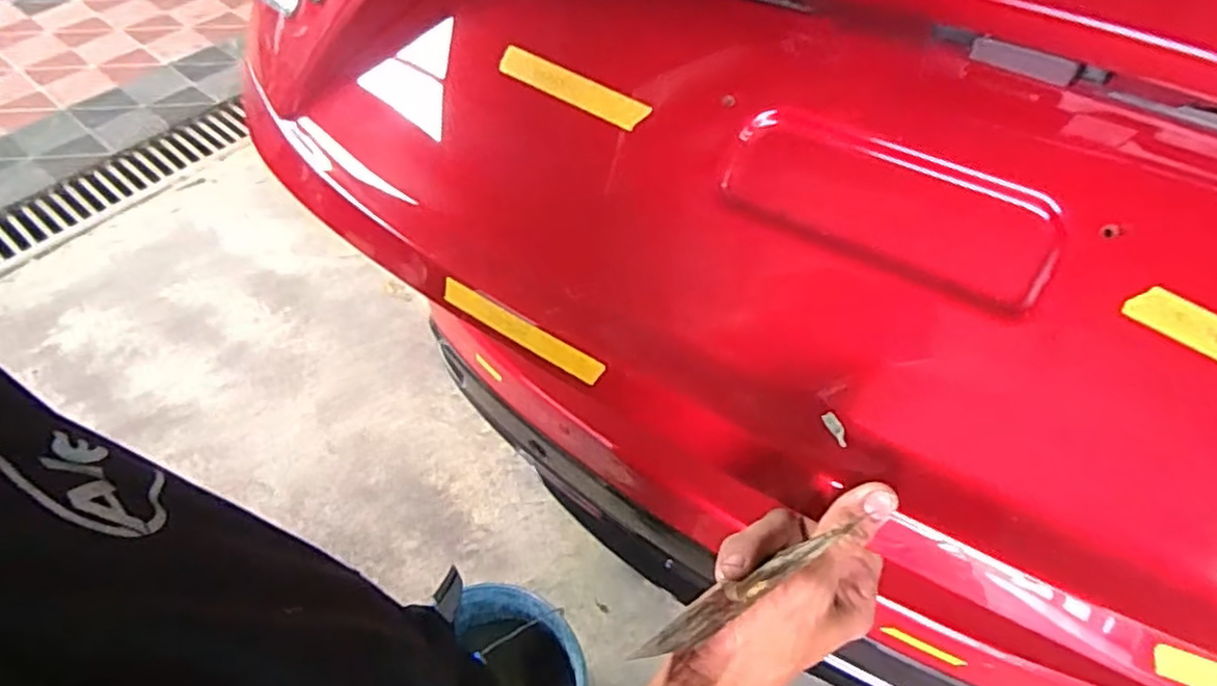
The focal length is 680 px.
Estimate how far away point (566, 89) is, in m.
0.444
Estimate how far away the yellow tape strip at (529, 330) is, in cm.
46.1
